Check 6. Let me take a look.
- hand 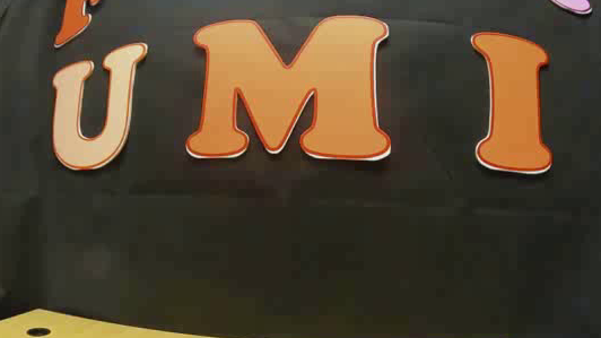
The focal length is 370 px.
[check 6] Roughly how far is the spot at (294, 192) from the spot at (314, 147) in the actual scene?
approximately 102 mm
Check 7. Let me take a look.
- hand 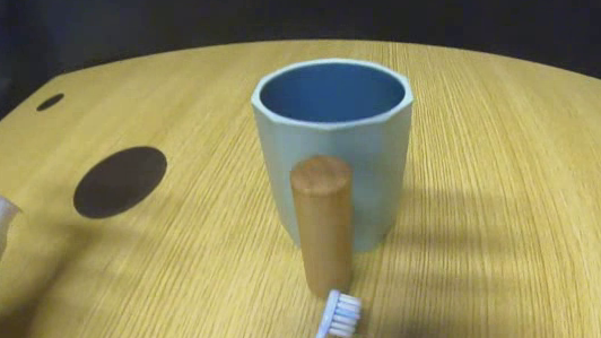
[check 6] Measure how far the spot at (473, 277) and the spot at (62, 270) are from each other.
approximately 963 mm
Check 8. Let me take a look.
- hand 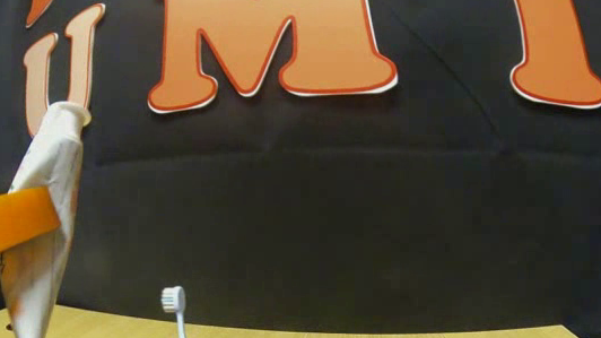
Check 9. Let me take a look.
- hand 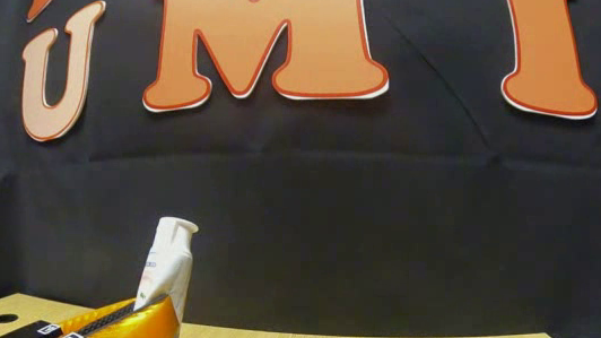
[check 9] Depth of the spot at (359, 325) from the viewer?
approximately 514 mm
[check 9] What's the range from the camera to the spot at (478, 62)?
approximately 448 mm
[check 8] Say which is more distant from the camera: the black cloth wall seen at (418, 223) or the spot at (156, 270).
the spot at (156, 270)
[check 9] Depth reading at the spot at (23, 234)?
approximately 661 mm
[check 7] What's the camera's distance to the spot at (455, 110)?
approximately 331 mm
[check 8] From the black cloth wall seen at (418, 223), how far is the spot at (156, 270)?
approximately 458 mm
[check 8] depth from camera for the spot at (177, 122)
approximately 561 mm
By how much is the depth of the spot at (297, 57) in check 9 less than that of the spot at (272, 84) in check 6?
182 mm
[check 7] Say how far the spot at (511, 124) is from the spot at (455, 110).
approximately 57 mm
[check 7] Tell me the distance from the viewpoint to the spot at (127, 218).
approximately 246 mm
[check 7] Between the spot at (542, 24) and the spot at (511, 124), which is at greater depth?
the spot at (542, 24)
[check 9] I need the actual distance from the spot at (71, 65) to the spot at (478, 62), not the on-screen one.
approximately 744 mm
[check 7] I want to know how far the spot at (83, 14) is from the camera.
approximately 526 mm
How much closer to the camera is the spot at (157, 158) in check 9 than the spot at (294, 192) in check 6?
94 mm
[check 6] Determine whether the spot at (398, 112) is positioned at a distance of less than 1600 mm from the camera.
yes
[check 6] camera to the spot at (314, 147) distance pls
approximately 659 mm
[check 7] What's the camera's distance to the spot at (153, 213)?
approximately 248 mm
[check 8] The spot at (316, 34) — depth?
approximately 490 mm
